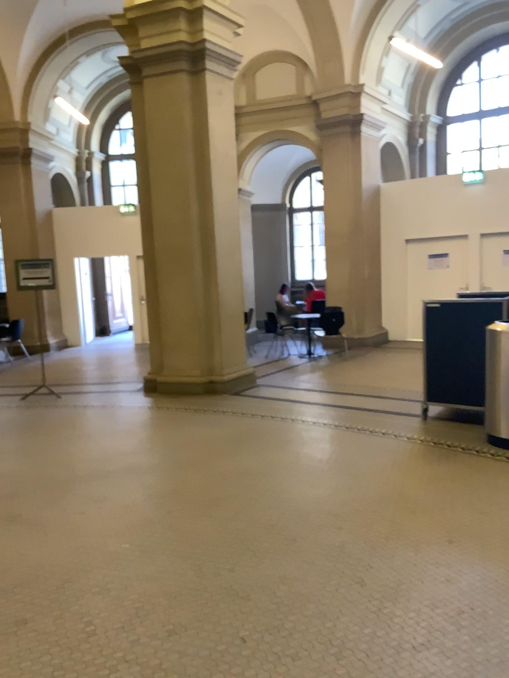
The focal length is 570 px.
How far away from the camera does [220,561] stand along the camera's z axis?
3039 mm

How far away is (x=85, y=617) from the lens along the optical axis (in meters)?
2.61

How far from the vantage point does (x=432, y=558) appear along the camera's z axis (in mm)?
2984

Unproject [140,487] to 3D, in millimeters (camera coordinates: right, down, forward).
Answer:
(-814, 1125, 4113)

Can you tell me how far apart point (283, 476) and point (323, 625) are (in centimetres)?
176

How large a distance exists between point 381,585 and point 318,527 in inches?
26.3

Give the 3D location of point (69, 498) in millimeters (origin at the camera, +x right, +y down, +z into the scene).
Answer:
(-1286, 1161, 3975)

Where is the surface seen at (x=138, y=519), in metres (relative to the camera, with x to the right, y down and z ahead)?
(-0.73, 1.19, 3.60)

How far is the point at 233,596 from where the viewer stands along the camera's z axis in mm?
2723

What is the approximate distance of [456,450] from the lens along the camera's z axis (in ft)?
15.1

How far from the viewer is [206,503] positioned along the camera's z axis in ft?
12.5

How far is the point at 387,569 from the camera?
9.52ft

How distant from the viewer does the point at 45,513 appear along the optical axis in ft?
12.3

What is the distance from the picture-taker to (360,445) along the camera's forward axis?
15.9 feet

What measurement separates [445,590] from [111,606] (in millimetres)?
1580
